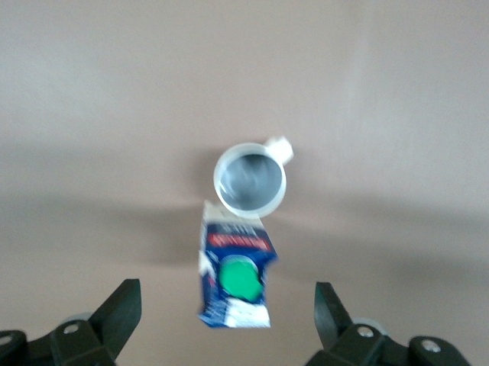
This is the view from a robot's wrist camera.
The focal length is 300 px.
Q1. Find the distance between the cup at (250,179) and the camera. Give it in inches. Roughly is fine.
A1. Around 17in.

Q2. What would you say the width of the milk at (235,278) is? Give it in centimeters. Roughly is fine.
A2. Around 6cm.

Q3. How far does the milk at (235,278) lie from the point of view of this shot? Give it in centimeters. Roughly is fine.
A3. Around 26cm.

